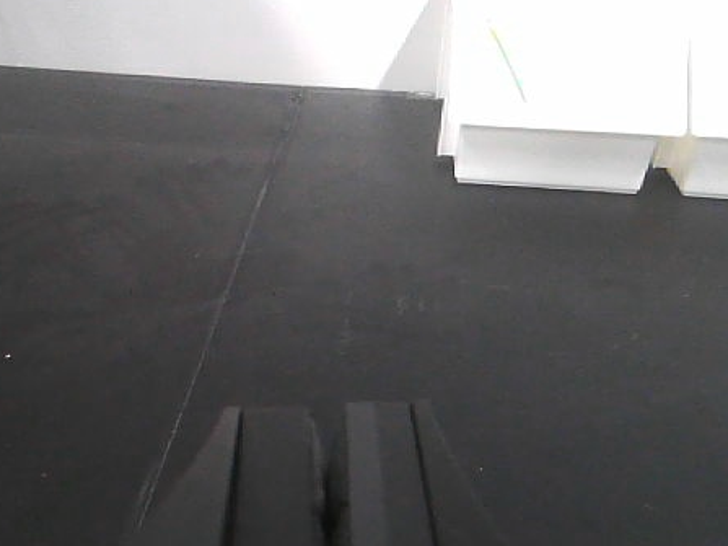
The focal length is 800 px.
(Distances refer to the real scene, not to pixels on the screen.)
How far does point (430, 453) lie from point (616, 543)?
0.246 metres

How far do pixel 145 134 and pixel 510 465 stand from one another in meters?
0.425

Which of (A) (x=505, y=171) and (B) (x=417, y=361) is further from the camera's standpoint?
(A) (x=505, y=171)

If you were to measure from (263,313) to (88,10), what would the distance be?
0.457 meters

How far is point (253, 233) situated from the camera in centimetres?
50.9

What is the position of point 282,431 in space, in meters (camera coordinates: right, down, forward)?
(-0.011, 0.021, 0.105)

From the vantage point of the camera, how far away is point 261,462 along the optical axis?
99mm

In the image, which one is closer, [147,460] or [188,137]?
[147,460]

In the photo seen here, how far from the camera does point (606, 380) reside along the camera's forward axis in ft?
1.312

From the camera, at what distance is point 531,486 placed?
0.337 meters

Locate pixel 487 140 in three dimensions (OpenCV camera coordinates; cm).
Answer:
(8.6, -9.2, 56.4)

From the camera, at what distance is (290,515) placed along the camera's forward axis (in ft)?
0.295

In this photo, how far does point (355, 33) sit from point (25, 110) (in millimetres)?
302

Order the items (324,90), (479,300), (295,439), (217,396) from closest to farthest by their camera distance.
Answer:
(295,439) < (217,396) < (479,300) < (324,90)

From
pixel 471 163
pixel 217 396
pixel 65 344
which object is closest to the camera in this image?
pixel 217 396

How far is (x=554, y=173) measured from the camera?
0.578 meters

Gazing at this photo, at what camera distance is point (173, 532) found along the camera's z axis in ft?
0.275

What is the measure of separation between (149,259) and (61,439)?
6.03 inches

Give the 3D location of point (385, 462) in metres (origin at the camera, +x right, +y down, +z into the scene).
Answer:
(0.003, 0.023, 0.098)

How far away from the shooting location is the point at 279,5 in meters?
0.735

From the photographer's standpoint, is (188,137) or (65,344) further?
(188,137)

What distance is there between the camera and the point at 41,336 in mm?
404

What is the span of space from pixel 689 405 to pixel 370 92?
459 millimetres
